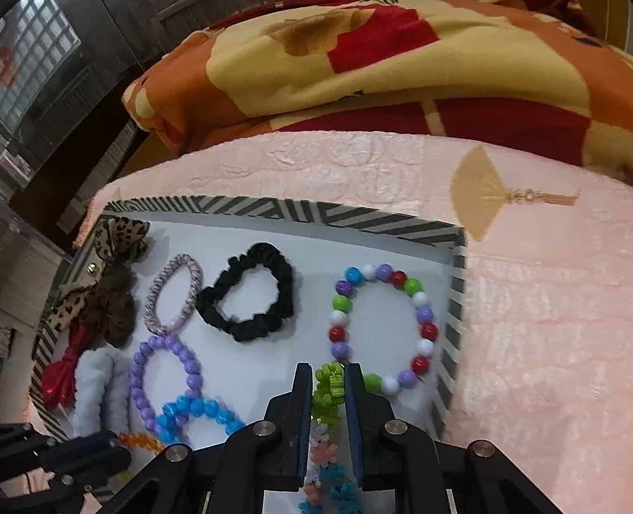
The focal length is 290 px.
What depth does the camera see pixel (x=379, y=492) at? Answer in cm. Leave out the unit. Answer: 10.1
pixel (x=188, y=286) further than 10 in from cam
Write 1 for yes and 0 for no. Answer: 0
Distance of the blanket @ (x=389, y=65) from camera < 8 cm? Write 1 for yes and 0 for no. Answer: 0
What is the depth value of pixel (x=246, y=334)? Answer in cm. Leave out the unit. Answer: 15.5
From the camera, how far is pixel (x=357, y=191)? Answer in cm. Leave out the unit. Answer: 19.4
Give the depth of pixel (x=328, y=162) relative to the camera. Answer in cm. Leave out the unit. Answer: 20.2
